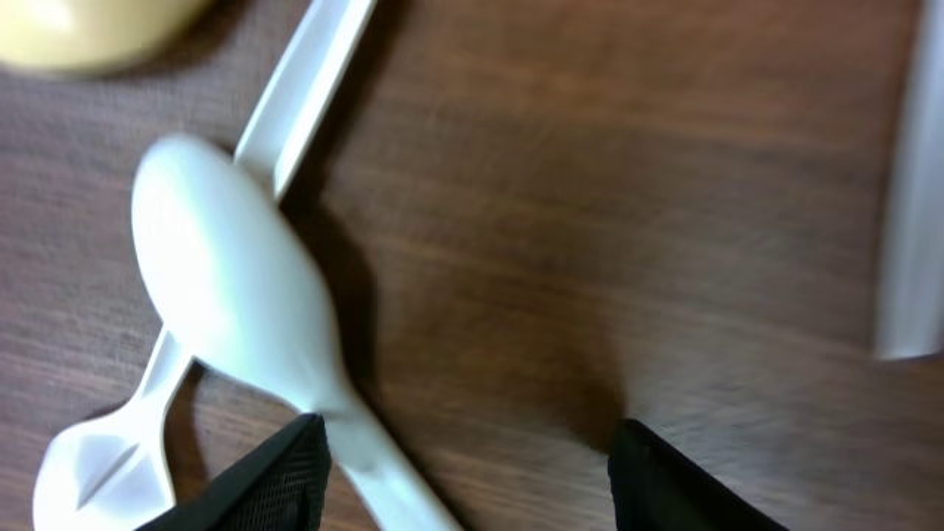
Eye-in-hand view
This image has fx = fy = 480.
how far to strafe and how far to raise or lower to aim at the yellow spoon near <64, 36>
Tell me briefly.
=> You'd go 6.5 cm left and 7.3 cm up.
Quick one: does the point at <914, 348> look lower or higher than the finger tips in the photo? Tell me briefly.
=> The point at <914, 348> is higher in the photo.
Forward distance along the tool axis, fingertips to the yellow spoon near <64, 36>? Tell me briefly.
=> The yellow spoon near <64, 36> is 1.3 cm ahead.
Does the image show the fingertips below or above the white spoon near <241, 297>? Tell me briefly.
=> The fingertips appear below the white spoon near <241, 297> in the image.
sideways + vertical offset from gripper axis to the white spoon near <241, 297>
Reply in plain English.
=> 4.0 cm left and 3.1 cm up to line up with the white spoon near <241, 297>.
